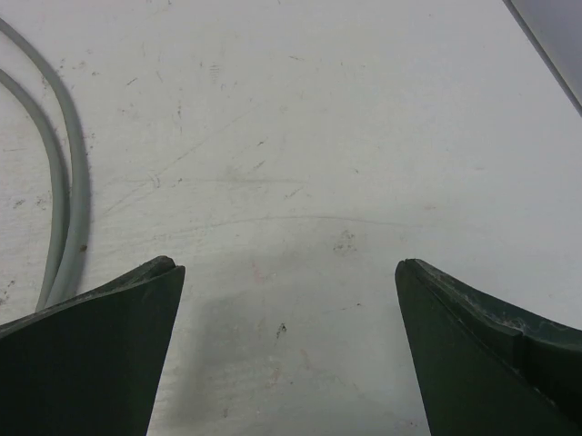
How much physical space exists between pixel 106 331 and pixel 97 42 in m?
0.241

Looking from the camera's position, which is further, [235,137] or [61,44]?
[61,44]

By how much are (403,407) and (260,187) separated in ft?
0.419

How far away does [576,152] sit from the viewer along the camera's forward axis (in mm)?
241

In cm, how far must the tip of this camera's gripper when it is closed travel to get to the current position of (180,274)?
4.2

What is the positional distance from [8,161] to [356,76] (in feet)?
0.699

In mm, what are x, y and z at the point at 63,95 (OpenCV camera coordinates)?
(-137, -73, 237)

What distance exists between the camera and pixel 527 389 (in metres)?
0.068

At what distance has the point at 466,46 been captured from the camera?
28.2 cm

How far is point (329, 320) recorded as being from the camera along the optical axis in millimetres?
185

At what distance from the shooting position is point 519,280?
0.653 ft

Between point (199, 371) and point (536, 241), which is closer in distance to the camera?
point (199, 371)

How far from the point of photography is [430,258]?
202 mm

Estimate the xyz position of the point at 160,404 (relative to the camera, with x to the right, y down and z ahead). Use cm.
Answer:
(-5.5, 7.8, 16.5)

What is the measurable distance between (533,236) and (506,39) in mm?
165

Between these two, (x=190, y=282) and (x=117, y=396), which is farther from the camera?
(x=190, y=282)

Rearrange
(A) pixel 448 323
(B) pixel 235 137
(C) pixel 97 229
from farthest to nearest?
(B) pixel 235 137
(C) pixel 97 229
(A) pixel 448 323

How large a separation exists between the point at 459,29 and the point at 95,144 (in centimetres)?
26.5

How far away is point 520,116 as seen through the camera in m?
0.253

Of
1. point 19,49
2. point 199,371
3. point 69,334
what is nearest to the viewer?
point 69,334

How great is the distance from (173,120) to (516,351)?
21.6 centimetres

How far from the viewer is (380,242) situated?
205mm

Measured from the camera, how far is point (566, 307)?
19.4cm

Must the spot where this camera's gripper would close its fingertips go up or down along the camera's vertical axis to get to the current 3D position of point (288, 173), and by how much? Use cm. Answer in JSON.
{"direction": "up", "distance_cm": 4.3}

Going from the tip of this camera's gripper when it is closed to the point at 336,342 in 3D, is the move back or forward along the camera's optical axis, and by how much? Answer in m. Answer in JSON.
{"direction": "forward", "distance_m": 0.031}

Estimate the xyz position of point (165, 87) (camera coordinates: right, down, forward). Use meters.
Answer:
(-0.078, -0.082, 0.248)

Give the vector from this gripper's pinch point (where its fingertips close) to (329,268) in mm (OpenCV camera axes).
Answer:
(20, 7, 48)
